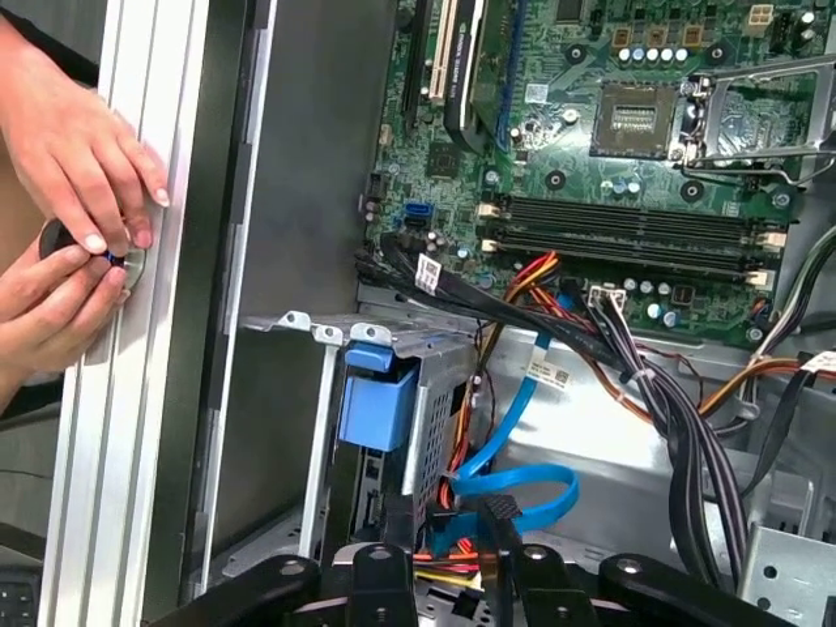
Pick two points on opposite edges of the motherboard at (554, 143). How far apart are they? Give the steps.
Physical size ≈ 24.8 cm
Opposite edges: (381, 121), (808, 177)
Size in the image = √((808 − 381)² + (177 − 121)²) = 431 px
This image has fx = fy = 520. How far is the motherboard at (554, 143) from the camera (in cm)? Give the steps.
Depth = focal length × physical size / size in the image = 520 × 24.8 / 431 = 29.9 cm
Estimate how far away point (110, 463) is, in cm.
46.3
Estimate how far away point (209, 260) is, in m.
0.205
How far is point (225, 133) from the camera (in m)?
0.202
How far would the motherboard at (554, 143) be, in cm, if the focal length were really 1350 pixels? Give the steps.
Depth = focal length × physical size / size in the image = 1350 × 24.8 / 431 = 77.7 cm
